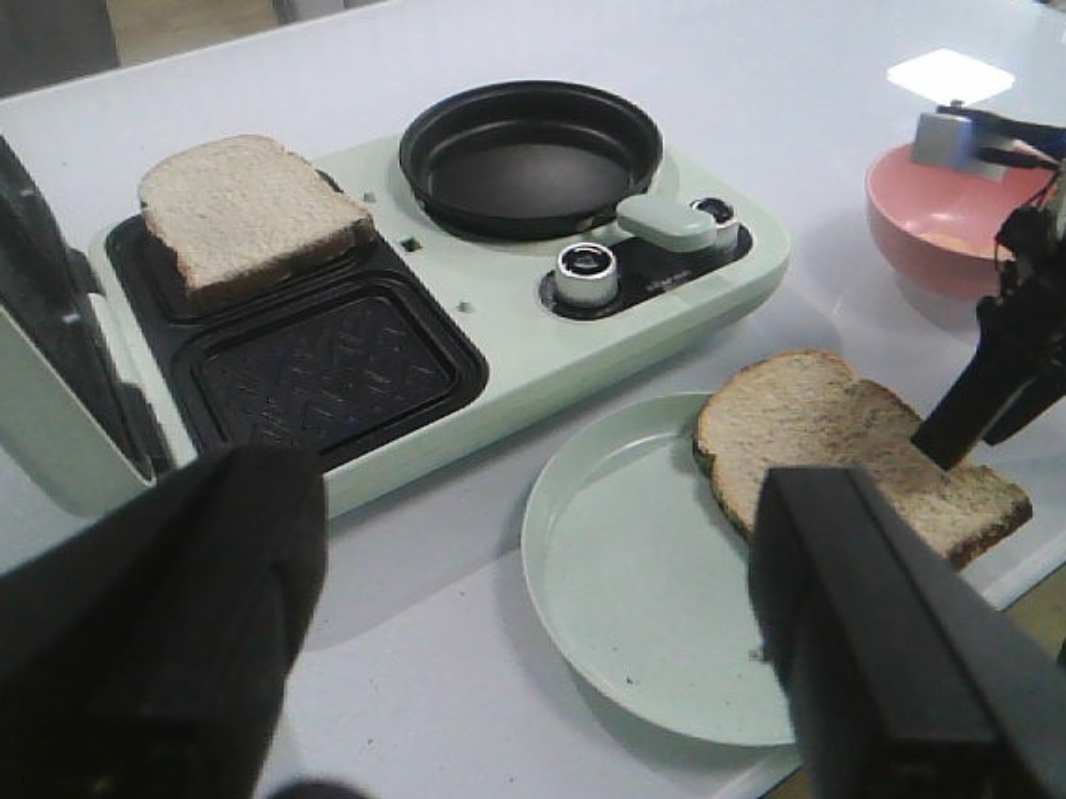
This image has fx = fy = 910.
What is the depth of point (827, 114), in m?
0.75
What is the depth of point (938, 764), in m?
0.07
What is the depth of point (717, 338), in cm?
55.2
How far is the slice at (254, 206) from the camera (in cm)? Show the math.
Actual span ≈ 9.7 cm
Opposite edges: (168, 246), (319, 176)
Span in pixels = √((319 − 168)² + (246 − 176)²) = 166 px
Distance = focal length × actual span / span in pixels = 910 × 9.7 / 166 = 53.2 cm
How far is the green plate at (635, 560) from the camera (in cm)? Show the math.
Actual span ≈ 15.4 cm
Opposite edges: (601, 420), (678, 730)
Span in pixels = √((678 − 601)² + (730 − 420)²) = 319 px
Distance = focal length × actual span / span in pixels = 910 × 15.4 / 319 = 43.9 cm
